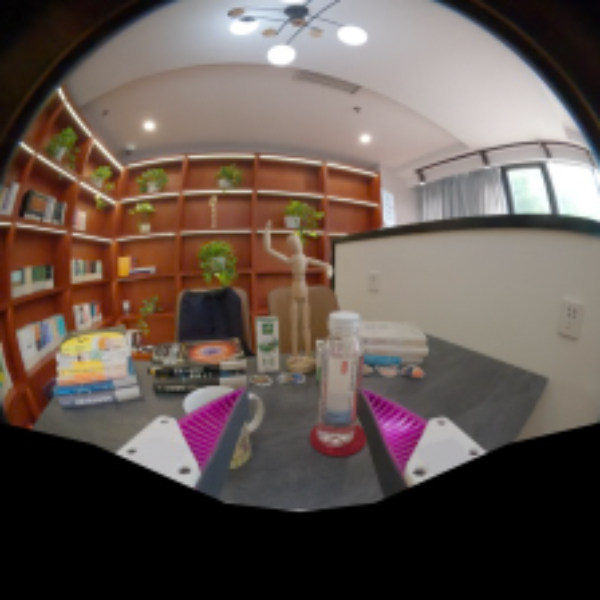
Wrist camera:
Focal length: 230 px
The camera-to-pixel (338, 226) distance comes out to 2.74 m.
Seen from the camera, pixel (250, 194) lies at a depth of 2.31 m.
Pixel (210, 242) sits 2.18 m from the camera.
